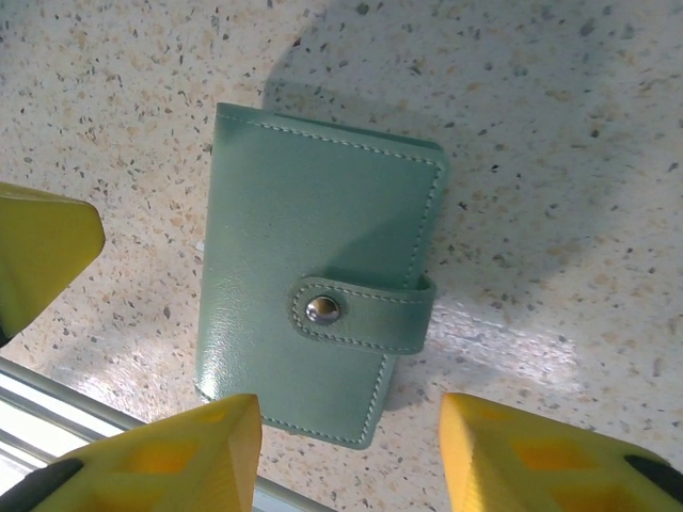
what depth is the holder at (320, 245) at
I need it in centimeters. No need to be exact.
13 cm.
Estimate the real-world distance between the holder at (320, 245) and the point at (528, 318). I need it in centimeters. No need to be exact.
7 cm.
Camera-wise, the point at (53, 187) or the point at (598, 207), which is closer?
The point at (598, 207).
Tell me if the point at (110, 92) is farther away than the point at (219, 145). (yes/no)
Yes.
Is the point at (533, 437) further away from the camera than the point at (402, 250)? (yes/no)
No.
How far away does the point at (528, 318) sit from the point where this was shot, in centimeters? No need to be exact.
13 cm.
